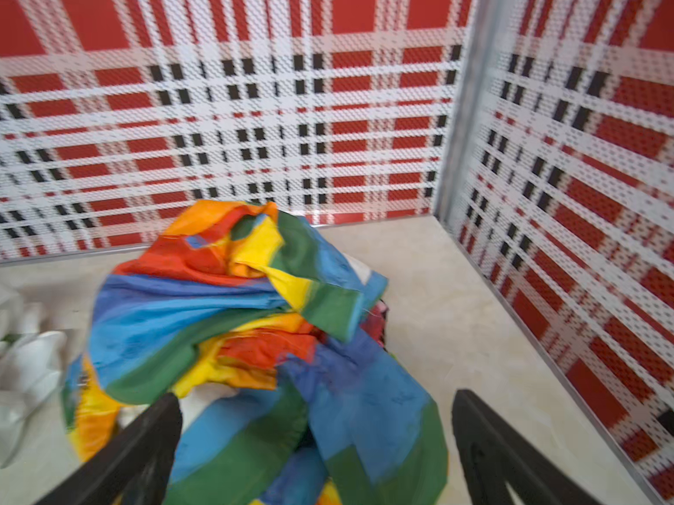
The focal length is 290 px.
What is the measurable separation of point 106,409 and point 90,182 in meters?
0.472

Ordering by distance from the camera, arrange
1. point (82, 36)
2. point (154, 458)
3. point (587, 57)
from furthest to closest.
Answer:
point (82, 36) > point (587, 57) > point (154, 458)

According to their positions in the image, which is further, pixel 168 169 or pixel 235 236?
pixel 168 169

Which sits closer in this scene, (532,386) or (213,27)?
(532,386)

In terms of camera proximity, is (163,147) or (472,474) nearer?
(472,474)

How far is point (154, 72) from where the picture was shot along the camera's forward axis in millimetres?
427

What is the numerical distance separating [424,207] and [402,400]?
1.563 ft

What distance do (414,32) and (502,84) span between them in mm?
157

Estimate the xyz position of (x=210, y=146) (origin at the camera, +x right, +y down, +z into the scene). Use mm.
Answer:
(-232, -183, 514)

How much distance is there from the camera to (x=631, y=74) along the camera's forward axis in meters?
0.299

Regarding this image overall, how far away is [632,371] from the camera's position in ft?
1.098

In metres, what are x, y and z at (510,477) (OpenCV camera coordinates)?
(0.038, 0.047, 0.068)

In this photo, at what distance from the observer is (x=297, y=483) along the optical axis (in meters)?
0.208

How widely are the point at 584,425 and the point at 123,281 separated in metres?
0.480

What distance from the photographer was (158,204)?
1.847ft

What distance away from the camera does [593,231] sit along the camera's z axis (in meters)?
0.355

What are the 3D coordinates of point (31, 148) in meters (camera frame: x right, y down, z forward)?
(-0.519, -0.165, 0.454)

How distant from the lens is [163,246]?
10.25 inches

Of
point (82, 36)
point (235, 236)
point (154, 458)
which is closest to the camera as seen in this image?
point (154, 458)

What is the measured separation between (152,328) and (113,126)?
407 millimetres

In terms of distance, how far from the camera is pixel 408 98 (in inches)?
20.36

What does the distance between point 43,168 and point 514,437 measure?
71.5 centimetres

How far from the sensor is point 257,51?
436mm
